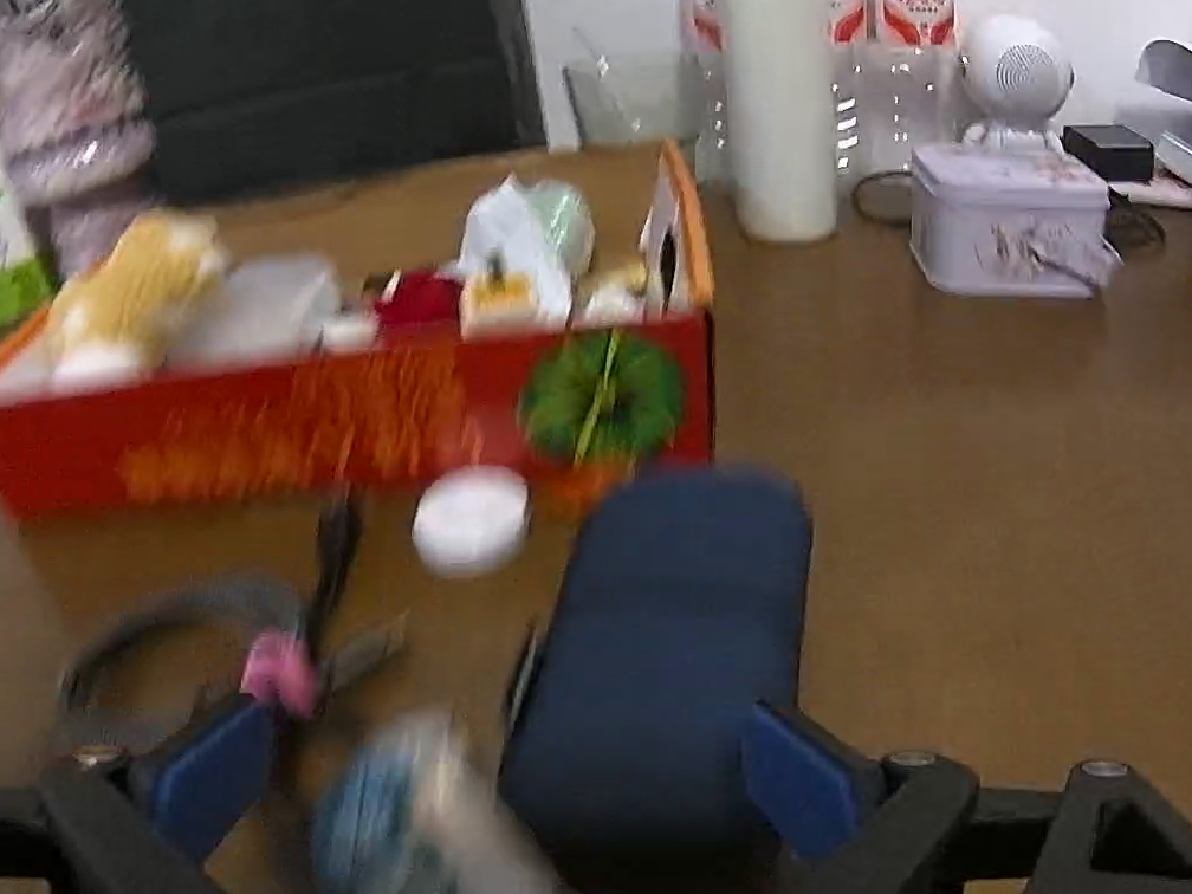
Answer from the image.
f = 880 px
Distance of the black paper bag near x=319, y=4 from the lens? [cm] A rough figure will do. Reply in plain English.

The estimated depth of the black paper bag near x=319, y=4 from the camera is 47 cm.

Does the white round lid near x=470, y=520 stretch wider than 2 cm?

yes

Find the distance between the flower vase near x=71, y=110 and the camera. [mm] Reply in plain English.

In camera coordinates, the flower vase near x=71, y=110 has a depth of 512 mm.

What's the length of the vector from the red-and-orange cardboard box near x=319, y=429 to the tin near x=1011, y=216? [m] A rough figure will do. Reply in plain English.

Straight-line distance, the red-and-orange cardboard box near x=319, y=429 to the tin near x=1011, y=216: 0.35 m.

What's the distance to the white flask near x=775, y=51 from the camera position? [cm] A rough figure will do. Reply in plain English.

The distance from the camera to the white flask near x=775, y=51 is 42 cm.

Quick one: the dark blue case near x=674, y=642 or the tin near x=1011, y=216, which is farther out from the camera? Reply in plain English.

Between the tin near x=1011, y=216 and the dark blue case near x=674, y=642, the greater distance from the camera belongs to the tin.

